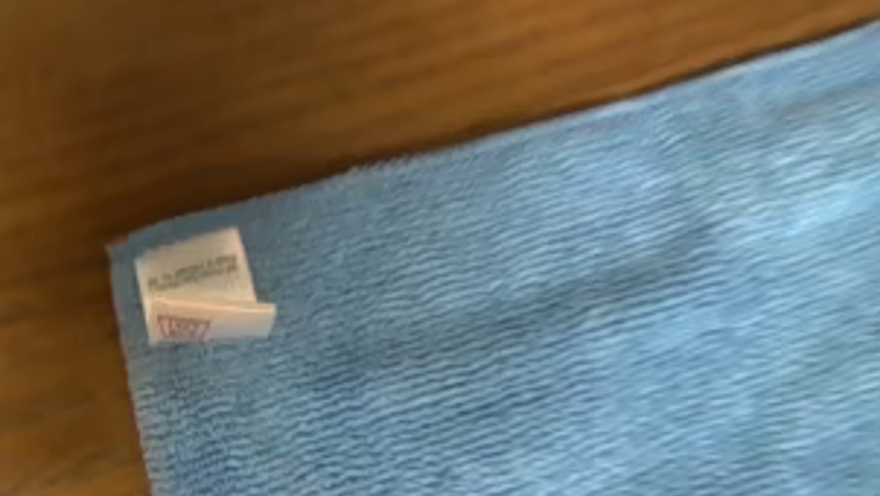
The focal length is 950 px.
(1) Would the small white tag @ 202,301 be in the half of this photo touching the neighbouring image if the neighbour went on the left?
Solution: yes
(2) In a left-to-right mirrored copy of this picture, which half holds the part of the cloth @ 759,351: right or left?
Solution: left
